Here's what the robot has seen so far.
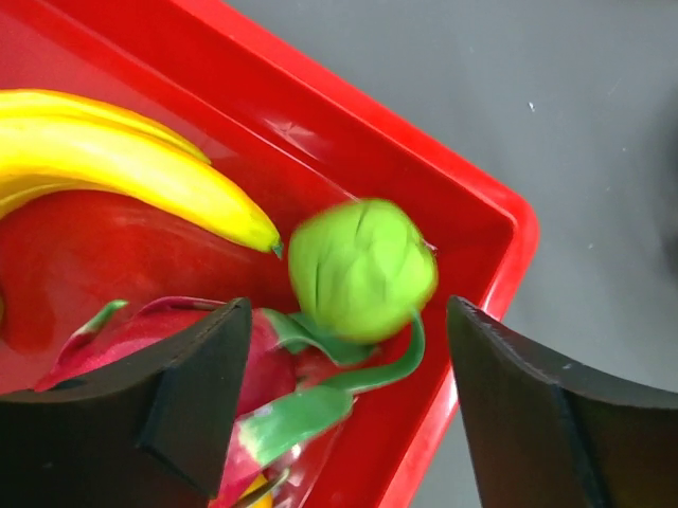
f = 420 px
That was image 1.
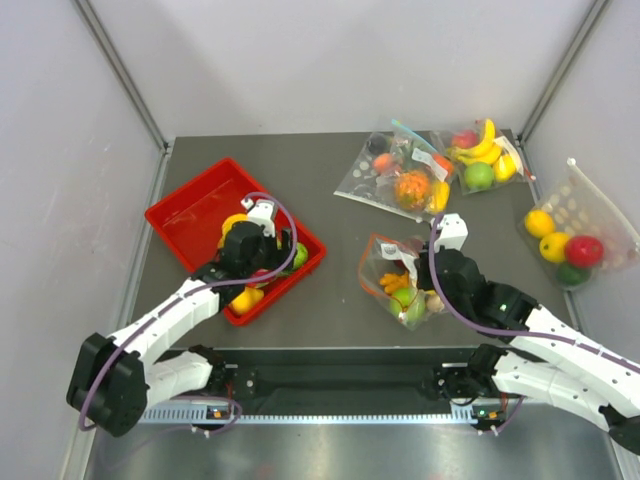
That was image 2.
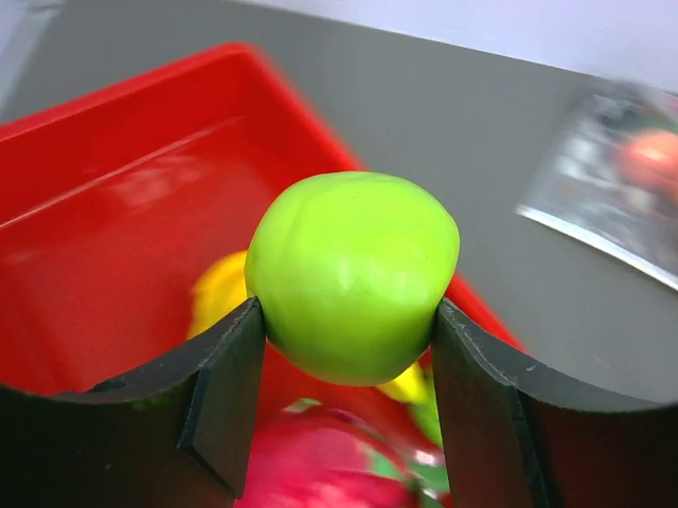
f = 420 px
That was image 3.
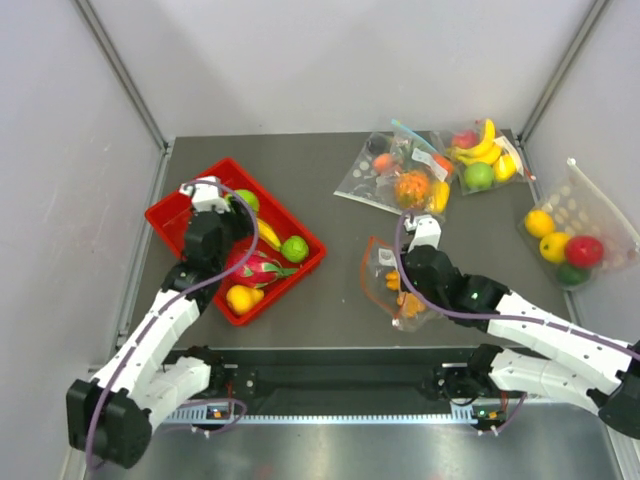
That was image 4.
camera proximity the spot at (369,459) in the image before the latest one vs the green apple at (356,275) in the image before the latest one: The green apple at (356,275) in the image before the latest one
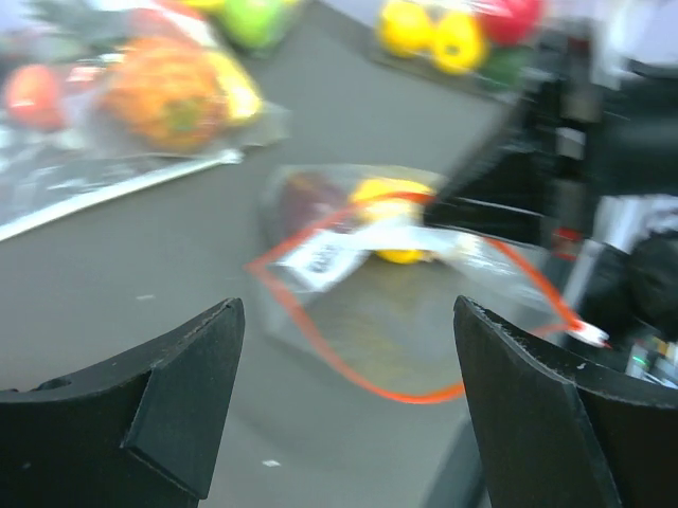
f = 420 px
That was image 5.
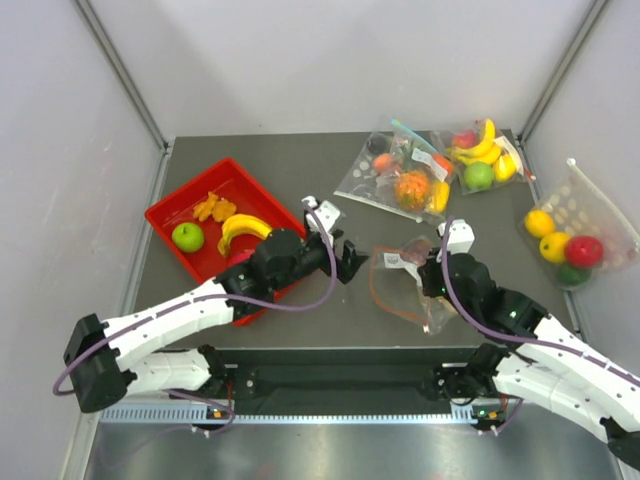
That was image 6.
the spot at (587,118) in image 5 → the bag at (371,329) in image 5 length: 11 in
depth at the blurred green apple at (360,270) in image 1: 7 in
